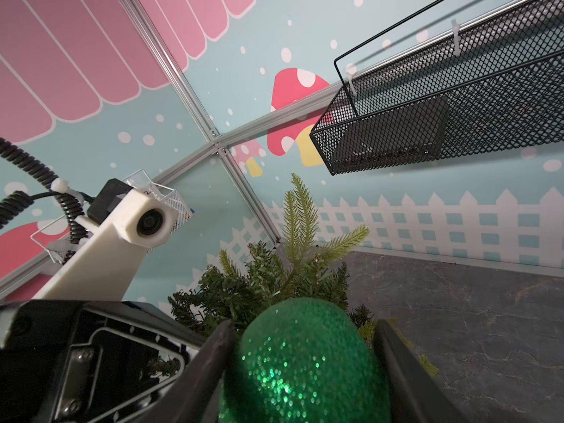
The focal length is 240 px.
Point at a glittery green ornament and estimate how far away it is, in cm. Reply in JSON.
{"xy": [304, 372], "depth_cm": 6.7}
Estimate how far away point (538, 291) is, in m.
0.429
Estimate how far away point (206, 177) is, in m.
0.793
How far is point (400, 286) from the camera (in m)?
0.557
